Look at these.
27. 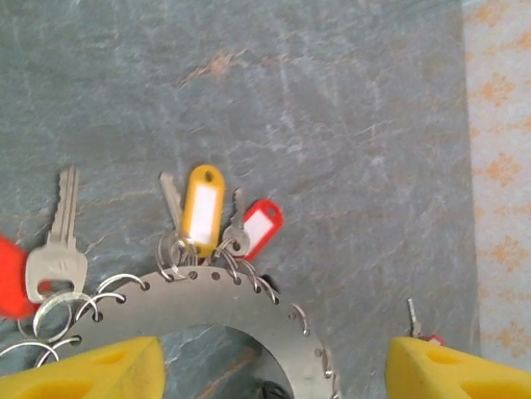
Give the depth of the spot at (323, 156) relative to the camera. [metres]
around 0.314 m
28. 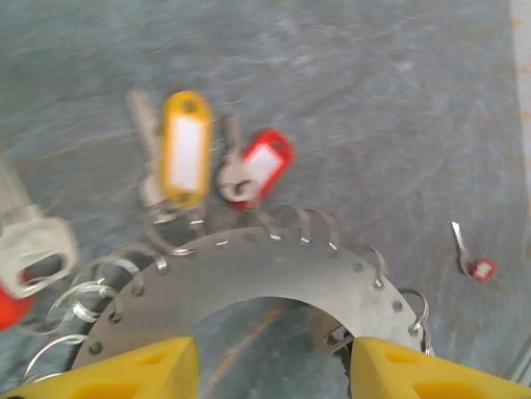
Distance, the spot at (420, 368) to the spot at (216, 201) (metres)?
around 0.124 m
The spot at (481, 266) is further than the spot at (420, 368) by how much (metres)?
around 0.326 m
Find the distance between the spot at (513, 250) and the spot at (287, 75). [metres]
around 0.442 m
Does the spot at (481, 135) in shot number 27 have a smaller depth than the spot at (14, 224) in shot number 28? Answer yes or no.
no
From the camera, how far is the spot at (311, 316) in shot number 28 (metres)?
around 0.221 m
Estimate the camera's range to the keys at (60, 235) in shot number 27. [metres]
around 0.161 m
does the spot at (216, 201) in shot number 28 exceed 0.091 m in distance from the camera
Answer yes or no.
yes
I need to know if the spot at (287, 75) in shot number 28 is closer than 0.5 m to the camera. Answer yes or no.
yes
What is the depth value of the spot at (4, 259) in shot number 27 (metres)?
around 0.142 m
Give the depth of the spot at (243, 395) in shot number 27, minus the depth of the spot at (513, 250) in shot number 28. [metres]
-0.283 m
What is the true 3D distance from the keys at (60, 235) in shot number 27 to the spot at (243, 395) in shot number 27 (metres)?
around 0.138 m
